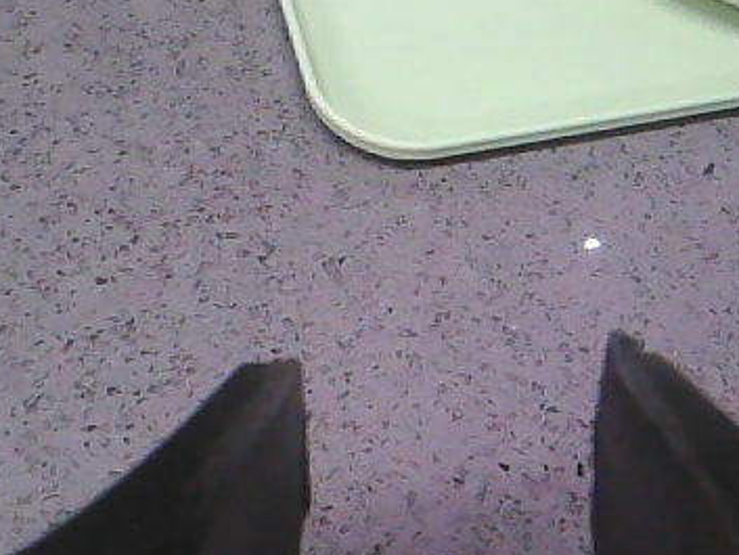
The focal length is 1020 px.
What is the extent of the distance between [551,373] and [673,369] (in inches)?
7.21

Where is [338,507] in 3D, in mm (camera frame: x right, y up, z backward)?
(-8, -58, -269)

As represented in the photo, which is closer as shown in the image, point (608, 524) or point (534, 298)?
point (608, 524)

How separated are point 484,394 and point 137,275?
0.340 feet

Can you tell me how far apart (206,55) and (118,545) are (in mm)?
280

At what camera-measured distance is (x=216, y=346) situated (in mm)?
289

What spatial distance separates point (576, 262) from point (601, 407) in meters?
0.197

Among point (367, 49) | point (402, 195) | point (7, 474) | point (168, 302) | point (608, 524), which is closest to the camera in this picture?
point (608, 524)

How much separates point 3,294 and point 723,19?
0.260 metres

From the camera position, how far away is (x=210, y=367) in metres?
0.286

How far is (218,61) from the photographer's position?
34.2 centimetres

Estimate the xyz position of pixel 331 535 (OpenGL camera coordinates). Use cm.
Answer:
(-0.9, -6.4, -26.5)

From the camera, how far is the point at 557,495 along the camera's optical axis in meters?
0.273

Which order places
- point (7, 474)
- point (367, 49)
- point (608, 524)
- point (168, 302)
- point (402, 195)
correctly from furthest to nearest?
point (367, 49) > point (402, 195) > point (168, 302) > point (7, 474) > point (608, 524)

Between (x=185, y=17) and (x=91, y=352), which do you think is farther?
(x=185, y=17)

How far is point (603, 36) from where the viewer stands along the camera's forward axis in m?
0.357

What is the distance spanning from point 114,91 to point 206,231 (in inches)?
2.45

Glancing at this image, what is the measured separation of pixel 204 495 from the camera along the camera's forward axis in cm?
8.9

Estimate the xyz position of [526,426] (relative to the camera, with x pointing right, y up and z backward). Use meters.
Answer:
(0.043, -0.040, -0.282)

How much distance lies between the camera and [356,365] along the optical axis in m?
0.288

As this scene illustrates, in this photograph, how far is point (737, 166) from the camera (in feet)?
1.092

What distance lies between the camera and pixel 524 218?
1.041 feet

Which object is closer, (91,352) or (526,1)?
(91,352)
